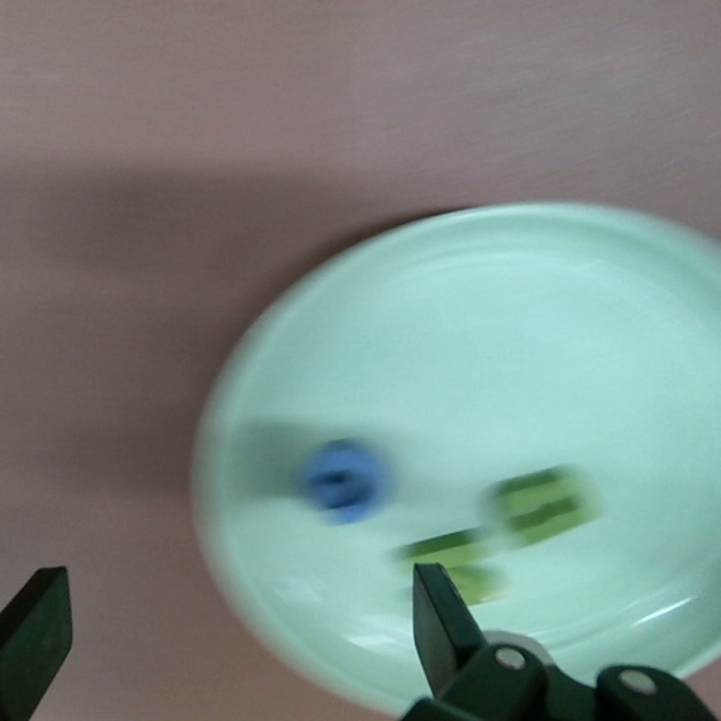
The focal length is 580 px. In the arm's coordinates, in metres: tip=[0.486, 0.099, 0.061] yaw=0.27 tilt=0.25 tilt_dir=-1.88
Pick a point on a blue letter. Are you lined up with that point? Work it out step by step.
Blue letter: pixel (346, 479)
Where the gripper would land: (269, 474)
Offset right in the picture ~ 0.028 m
Offset up in the picture ~ -0.001 m
Picture right, in the arm's axes = (cos(yaw), sin(yaw)) = (cos(0.27), sin(0.27)) = (0.964, 0.267)
Picture up, in the arm's axes = (-sin(yaw), cos(yaw)) = (-0.267, 0.964)
Move = offset right * picture right + offset up * picture up = 0.028 * (0.964, 0.267) + (-0.001) * (-0.267, 0.964) = (0.027, 0.007) m
New position = tip + move = (0.486, 0.099) + (0.027, 0.007) = (0.513, 0.106) m
Distance to move = sqrt(0.027**2 + 0.007**2) = 0.028 m
Lined up (within 0.02 m)? 0.028 >= 0.02, so no
